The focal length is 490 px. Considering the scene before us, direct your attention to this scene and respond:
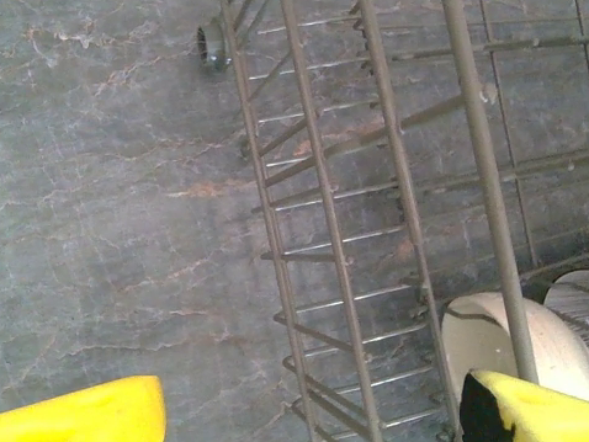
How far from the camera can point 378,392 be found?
0.369 metres

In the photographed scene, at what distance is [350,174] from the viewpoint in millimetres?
376

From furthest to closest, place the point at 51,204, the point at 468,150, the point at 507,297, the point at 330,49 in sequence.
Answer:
the point at 468,150 → the point at 330,49 → the point at 51,204 → the point at 507,297

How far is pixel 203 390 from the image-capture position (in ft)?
1.072

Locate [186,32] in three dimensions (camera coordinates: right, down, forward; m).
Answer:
(-0.076, -0.134, 0.344)

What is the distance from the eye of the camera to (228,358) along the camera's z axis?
33.4 cm

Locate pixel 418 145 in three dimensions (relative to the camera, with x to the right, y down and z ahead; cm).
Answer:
(10.3, -6.3, 40.0)

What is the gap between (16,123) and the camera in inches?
11.92

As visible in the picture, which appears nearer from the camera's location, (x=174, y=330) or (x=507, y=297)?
(x=507, y=297)

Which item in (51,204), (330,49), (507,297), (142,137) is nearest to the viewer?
(507,297)

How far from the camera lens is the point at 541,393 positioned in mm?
79

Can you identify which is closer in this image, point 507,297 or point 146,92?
point 507,297

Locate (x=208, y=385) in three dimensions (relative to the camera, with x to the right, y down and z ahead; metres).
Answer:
(-0.058, 0.111, 0.328)

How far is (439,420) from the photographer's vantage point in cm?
38.4

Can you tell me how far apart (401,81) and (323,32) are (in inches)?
3.01

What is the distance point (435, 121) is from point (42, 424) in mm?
388

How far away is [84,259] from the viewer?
309mm

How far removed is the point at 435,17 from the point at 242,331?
1.018ft

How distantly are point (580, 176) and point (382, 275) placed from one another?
0.239 metres

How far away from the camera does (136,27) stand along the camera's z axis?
0.332 metres

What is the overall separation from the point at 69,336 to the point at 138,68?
18.1cm

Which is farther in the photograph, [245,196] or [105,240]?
[245,196]

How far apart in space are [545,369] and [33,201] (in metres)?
0.317
